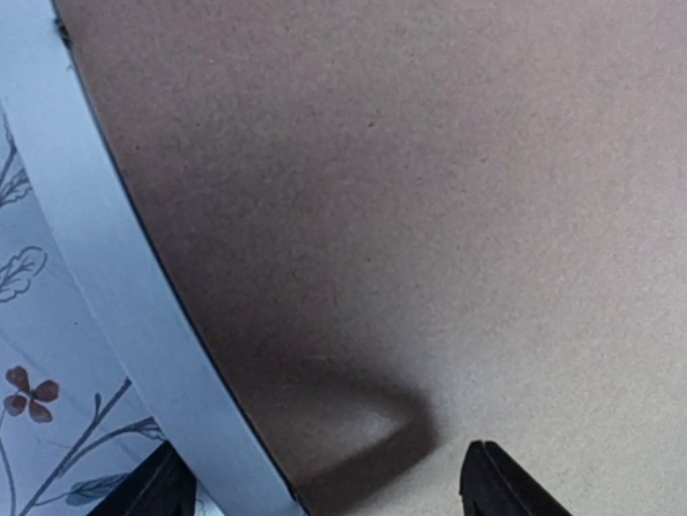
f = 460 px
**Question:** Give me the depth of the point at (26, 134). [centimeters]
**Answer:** 7.0 centimeters.

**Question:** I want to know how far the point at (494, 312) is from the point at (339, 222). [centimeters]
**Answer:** 4.8 centimeters.

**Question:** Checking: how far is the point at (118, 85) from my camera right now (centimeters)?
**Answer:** 8.5 centimeters.

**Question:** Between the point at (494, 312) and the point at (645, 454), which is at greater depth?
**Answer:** The point at (645, 454).

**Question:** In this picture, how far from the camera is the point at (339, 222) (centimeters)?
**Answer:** 10.2 centimeters.

